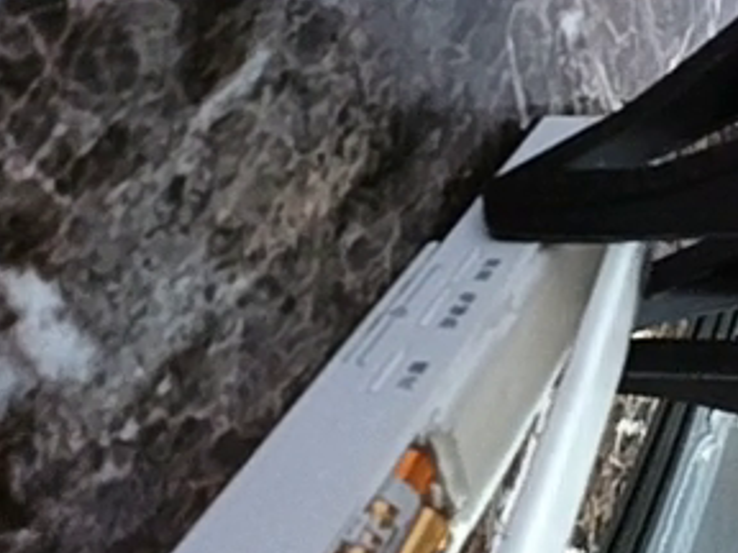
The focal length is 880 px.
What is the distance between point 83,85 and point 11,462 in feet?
0.137

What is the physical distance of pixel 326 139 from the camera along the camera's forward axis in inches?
5.16

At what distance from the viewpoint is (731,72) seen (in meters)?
0.155

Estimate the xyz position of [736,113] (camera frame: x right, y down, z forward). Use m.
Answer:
(0.072, -0.031, 0.161)

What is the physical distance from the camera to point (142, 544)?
0.351 ft

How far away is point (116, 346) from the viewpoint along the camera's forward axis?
0.101m

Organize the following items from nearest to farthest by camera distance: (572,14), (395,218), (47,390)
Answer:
(47,390), (395,218), (572,14)

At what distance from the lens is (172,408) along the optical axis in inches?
4.33

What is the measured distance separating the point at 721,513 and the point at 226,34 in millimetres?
472

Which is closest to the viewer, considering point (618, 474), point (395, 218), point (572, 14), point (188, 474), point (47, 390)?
point (47, 390)

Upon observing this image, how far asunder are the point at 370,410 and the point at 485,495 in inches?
0.99

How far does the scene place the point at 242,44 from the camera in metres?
0.113

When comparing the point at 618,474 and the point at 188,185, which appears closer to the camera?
the point at 188,185

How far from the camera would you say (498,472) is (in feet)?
0.449

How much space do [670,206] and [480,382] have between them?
1.60 inches

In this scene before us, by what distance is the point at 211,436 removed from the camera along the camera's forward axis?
117 mm

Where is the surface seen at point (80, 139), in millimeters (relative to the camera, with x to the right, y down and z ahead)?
(-32, -14, 93)

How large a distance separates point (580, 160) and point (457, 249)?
0.027 metres

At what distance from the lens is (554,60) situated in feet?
0.672

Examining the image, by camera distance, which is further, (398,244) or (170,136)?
(398,244)

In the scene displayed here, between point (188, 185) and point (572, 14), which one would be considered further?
point (572, 14)

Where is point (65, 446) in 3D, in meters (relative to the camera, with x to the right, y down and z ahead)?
(-0.035, 0.020, 0.096)

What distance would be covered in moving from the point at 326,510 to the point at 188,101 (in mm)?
54
